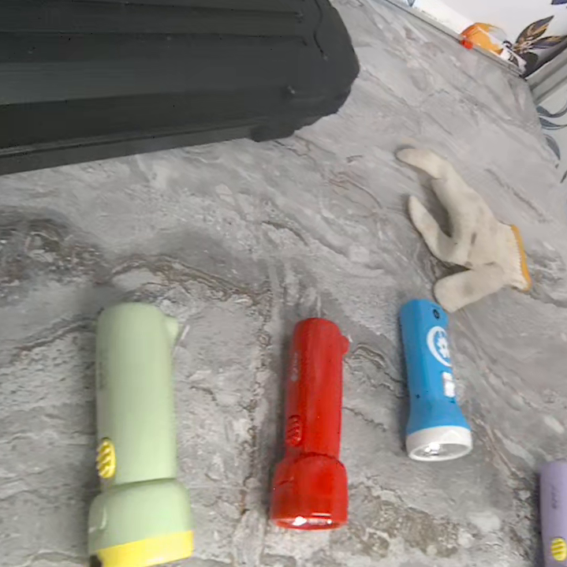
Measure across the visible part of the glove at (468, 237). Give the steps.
Physical size ~ 13.2 cm
Edge pixels: (443, 158), (486, 294)
Apparent size = sqrt((486 - 443)**2 + (294 - 158)**2) = 143 px
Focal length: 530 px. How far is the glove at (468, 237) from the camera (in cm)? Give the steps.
Distance = focal length * physical size / apparent size = 530 * 13.2 / 143 = 48.9 cm
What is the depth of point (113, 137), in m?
0.289
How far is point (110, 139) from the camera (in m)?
0.289
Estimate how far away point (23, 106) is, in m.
0.232
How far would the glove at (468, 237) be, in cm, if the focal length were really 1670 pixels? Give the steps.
Distance = focal length * physical size / apparent size = 1670 * 13.2 / 143 = 154.2 cm
